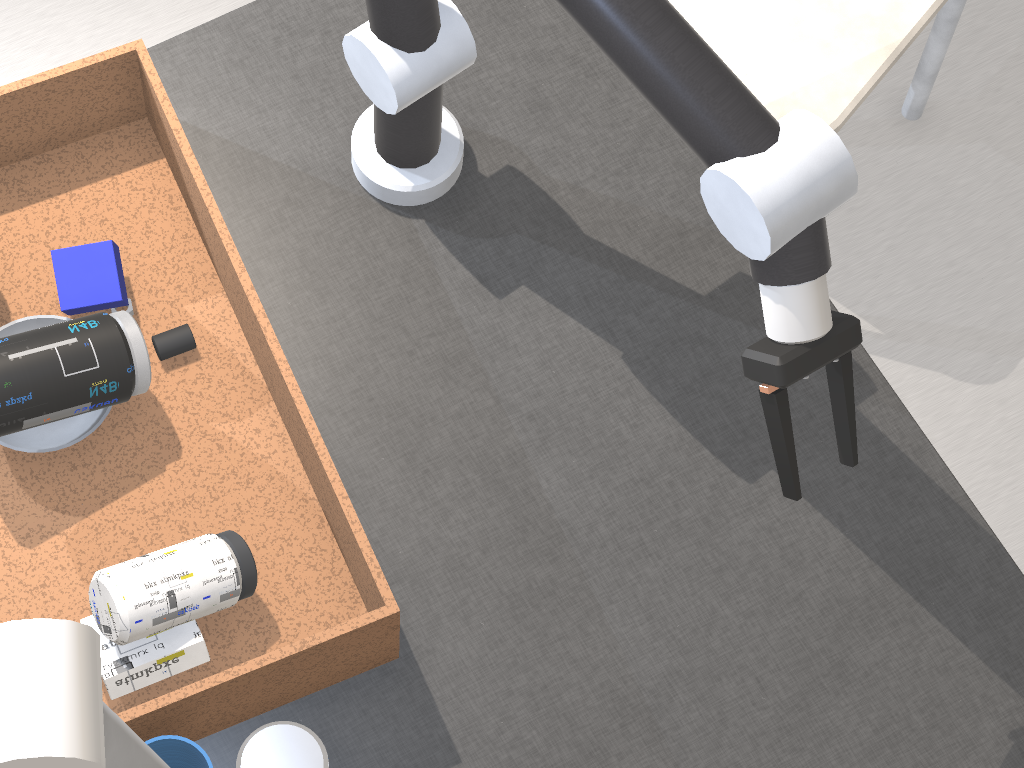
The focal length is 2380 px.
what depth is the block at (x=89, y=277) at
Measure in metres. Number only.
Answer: 2.12
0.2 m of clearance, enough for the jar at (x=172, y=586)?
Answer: yes
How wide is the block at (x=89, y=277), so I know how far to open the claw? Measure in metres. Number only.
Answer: 0.06
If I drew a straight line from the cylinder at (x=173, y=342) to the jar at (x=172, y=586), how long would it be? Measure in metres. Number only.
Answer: 0.27
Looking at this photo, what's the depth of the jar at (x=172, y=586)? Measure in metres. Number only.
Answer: 1.97
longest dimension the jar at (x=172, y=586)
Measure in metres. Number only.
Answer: 0.14
